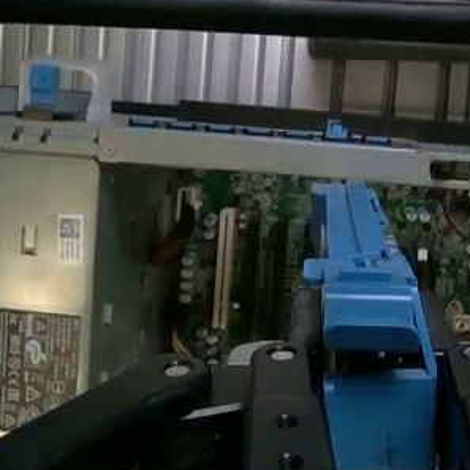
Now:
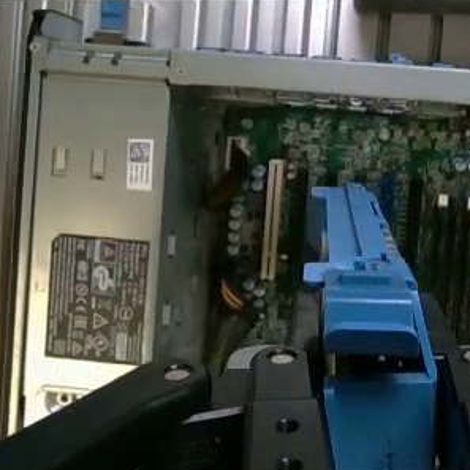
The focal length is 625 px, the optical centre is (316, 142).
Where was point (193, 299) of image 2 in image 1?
[141, 354]
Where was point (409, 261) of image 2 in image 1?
hidden
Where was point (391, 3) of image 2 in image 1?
[346, 50]
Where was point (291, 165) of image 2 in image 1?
[243, 214]
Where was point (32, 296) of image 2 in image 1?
out of view
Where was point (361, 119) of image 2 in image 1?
hidden
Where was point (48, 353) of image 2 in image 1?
out of view
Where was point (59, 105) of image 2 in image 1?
out of view
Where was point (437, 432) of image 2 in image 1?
on the gripper
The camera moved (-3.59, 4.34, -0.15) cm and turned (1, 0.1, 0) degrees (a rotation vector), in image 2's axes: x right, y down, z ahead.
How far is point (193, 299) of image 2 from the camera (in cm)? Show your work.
Same point in image 1: (141, 354)
Lens distortion: small
Corrected for the turn = (141, 354) rotated by (-1, -0.1, 0) degrees = (139, 366)
Shift in y = 366 - 299 = 67 px
Pixels from centre = 366 - 142 = 224 px
Depth = (focal length * move down - pixels from centre * move ahead) / shift = (625 * 4.34 - 224 * (-0.15)) / 67 = (2712.5 - (-33.6)) / 67 = 2746.1 / 67 = 41.0 cm
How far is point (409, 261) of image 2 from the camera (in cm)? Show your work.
Same point in image 1: hidden, so can't triangulate
Estimated depth ≈ 45.7 cm
